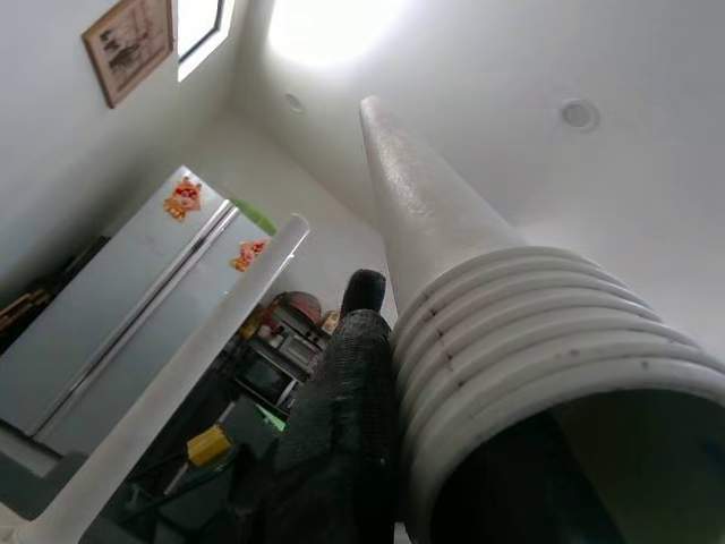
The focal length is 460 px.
What is the depth value of the spot at (x=526, y=317)?
around 6.3 cm

Quick one: depth of the spot at (x=424, y=303)?
around 7.4 cm

camera to the spot at (x=673, y=384) distance pls
around 6.0 cm

